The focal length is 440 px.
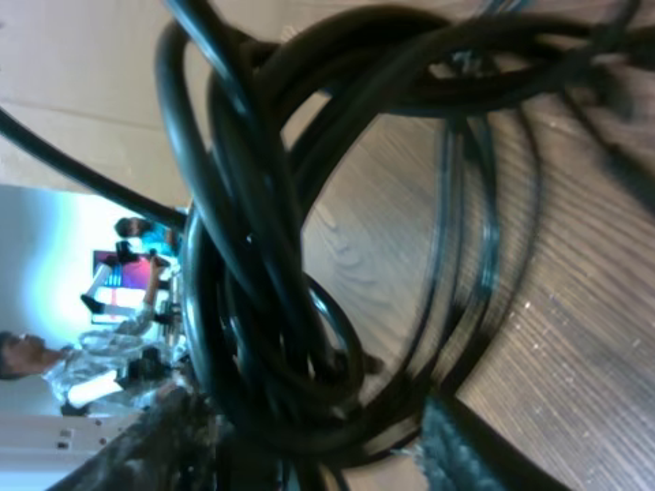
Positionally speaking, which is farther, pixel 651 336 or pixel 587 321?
pixel 587 321

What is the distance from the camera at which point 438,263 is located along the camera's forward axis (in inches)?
11.22

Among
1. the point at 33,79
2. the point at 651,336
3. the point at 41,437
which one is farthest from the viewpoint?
the point at 33,79

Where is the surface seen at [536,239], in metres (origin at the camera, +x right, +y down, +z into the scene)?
(0.101, -0.003, 0.214)

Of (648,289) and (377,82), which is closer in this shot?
(377,82)

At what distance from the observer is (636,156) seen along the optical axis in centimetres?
17.3

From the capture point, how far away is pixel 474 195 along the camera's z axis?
10.25 inches

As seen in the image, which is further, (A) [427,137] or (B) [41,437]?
(B) [41,437]

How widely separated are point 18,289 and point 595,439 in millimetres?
3585

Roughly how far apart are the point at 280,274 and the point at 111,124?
2.625 ft

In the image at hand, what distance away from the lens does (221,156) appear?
0.085m

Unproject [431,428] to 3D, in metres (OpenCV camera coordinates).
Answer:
(0.020, 0.036, 0.086)

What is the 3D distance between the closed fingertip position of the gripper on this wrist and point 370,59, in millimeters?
86

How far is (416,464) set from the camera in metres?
0.285

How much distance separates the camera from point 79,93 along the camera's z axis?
73.6cm

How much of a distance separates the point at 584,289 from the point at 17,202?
3.416m

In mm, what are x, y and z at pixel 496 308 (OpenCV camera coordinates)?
(89, 34, 235)

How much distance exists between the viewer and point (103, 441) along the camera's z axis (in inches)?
14.68

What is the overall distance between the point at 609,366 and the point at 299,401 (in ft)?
0.463

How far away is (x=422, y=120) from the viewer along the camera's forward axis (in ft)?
1.049

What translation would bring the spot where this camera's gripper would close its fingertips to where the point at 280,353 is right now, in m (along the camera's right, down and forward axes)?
(-0.009, -0.011, 0.002)

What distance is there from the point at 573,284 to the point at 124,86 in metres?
0.774

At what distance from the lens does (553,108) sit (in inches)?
8.38

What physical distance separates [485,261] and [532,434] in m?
0.089

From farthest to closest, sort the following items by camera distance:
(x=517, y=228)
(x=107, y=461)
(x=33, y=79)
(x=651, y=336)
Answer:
1. (x=33, y=79)
2. (x=517, y=228)
3. (x=651, y=336)
4. (x=107, y=461)

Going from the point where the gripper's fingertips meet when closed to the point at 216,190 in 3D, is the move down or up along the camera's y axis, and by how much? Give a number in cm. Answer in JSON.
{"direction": "up", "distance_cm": 4.5}

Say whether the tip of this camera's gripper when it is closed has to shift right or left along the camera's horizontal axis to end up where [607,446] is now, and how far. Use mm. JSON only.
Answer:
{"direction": "right", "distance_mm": 111}
